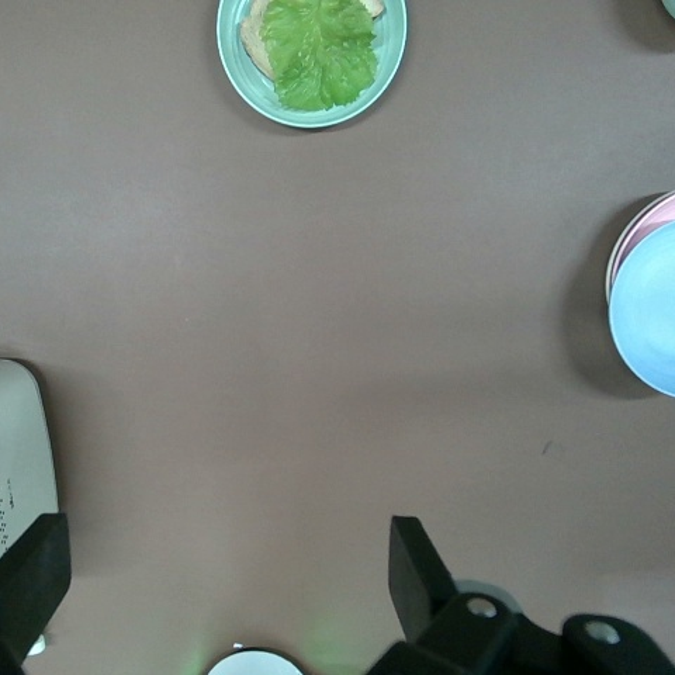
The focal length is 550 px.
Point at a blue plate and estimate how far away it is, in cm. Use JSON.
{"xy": [660, 291], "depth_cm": 60.0}
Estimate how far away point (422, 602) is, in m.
0.117
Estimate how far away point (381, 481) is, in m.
0.663
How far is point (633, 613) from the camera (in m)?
0.680
